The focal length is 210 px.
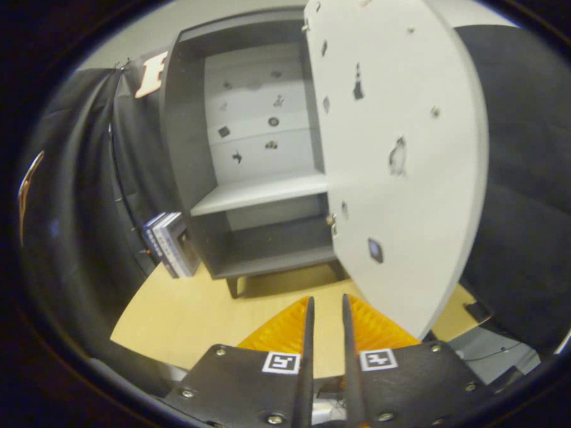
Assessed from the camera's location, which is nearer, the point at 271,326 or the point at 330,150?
the point at 271,326

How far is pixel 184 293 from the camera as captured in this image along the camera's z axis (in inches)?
24.04

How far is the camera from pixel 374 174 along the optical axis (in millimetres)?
242

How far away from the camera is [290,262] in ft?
1.74

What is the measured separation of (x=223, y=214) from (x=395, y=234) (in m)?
0.62

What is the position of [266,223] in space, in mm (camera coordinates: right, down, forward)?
(-74, 42, 803)

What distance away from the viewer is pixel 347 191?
0.35 m

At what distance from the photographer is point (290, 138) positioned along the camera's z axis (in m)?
0.67

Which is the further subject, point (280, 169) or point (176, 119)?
point (280, 169)

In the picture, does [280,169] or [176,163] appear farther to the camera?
[280,169]

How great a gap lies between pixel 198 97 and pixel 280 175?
16.66 inches

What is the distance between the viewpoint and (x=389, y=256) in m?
0.25

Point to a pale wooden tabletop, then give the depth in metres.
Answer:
(196, 311), 0.528 metres

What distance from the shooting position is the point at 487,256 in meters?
0.45

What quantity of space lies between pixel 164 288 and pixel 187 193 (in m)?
0.47

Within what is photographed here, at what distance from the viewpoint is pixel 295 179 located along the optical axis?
23.01 inches

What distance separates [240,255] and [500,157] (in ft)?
2.96

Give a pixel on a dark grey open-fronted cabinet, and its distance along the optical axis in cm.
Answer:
[253,171], 70.7 cm

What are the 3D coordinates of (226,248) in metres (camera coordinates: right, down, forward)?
(-0.195, 0.127, 0.654)
